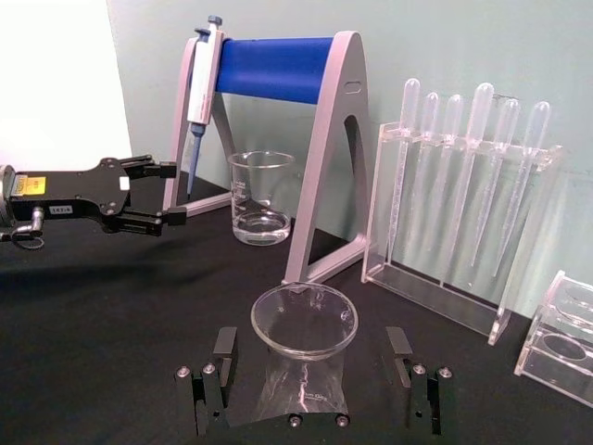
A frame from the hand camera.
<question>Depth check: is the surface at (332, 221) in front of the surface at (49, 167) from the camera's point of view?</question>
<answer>Yes</answer>
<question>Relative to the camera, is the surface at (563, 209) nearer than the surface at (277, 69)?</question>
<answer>Yes</answer>
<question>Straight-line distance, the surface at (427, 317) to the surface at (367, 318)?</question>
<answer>6.3 centimetres</answer>
